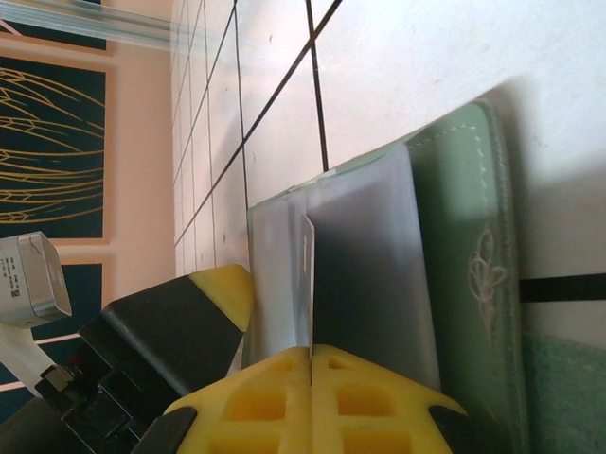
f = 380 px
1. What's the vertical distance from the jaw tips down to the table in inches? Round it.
The drop is 1 inch.
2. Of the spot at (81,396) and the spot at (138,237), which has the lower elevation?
The spot at (138,237) is lower.
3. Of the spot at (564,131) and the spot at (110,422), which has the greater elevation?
It's the spot at (110,422).
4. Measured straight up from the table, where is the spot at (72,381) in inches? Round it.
Its height is 3 inches.
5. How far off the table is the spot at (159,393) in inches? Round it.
It's 2 inches up.
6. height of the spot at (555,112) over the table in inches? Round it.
Its height is 0 inches.
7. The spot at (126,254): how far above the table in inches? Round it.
It's 3 inches up.
